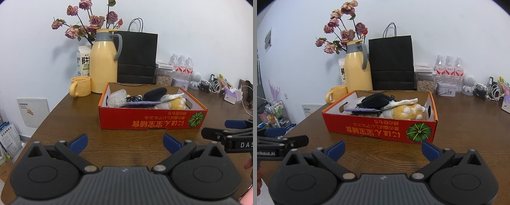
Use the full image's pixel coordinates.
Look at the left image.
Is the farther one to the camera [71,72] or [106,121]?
[71,72]

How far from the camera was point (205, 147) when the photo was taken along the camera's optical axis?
0.258 ft

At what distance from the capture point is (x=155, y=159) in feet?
0.77

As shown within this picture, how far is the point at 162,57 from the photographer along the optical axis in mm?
736

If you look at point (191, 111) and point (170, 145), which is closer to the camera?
point (170, 145)

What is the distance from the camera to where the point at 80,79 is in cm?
55.8

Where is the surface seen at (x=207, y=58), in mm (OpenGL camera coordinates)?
(654, 373, -729)

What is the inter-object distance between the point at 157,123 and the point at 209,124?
0.23 meters

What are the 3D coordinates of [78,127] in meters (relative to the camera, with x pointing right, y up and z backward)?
(-0.138, -0.064, -0.321)

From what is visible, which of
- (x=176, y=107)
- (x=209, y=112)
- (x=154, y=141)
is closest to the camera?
(x=154, y=141)

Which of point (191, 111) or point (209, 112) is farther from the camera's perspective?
point (209, 112)

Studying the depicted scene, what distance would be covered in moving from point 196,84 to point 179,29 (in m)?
0.43

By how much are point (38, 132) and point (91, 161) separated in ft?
0.65

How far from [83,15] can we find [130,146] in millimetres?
818

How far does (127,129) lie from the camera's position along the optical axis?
32.0 centimetres

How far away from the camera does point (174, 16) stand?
0.59m

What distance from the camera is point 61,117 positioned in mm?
359

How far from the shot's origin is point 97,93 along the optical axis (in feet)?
1.83

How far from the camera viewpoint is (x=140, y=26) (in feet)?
2.10

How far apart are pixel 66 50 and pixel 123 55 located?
1.365ft

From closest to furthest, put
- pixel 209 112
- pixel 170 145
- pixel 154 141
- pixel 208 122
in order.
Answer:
1. pixel 170 145
2. pixel 154 141
3. pixel 208 122
4. pixel 209 112

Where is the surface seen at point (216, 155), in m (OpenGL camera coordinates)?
(0.073, -0.040, -0.067)

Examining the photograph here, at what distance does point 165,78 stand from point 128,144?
0.53 meters
